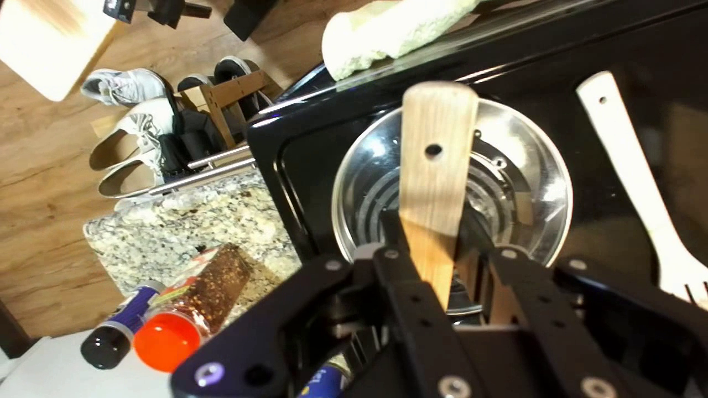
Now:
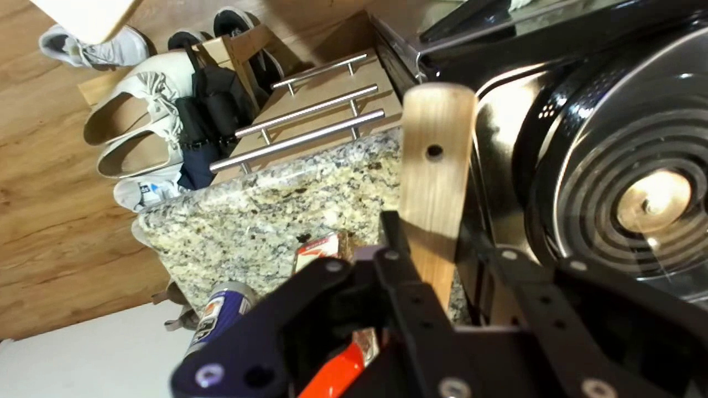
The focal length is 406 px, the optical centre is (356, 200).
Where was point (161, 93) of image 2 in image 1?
[148, 130]
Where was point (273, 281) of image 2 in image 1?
[182, 281]
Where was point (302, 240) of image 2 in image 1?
[199, 249]
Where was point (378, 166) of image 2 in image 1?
[248, 194]
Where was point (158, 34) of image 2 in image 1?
[175, 78]
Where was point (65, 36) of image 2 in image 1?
[99, 80]
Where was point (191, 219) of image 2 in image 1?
[117, 229]
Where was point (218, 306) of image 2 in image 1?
[131, 297]
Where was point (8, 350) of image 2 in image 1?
[44, 347]
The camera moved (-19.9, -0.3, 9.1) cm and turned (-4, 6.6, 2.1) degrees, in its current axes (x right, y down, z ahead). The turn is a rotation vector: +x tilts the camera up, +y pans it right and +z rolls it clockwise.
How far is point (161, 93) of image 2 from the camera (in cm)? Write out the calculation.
Match in image 1: (148, 130)
Lens distortion: small
Corrected for the turn = (148, 130) rotated by (4, -6.6, -2.1) degrees = (78, 104)
Shift in x = 78 - 161 = -83 px
Pixels from centre = 78 - 356 = -278 px
Depth = (focal length * move right - pixels from centre * move ahead) / shift = (406 * (-19.9) - (-278) * 9.1) / (-83) = (-8079.4 - (-2529.8)) / (-83) = -5549.6 / (-83) = 66.9 cm
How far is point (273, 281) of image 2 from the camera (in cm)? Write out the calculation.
Match in image 1: (182, 281)
Lens distortion: small
Corrected for the turn = (182, 281) rotated by (4, -6.6, -2.1) degrees = (129, 263)
Shift in x = 129 - 273 = -144 px
Pixels from centre = 129 - 356 = -227 px
Depth = (focal length * move right - pixels from centre * move ahead) / shift = (406 * (-19.9) - (-227) * 9.1) / (-144) = (-8079.4 - (-2065.7)) / (-144) = -6013.7 / (-144) = 41.8 cm
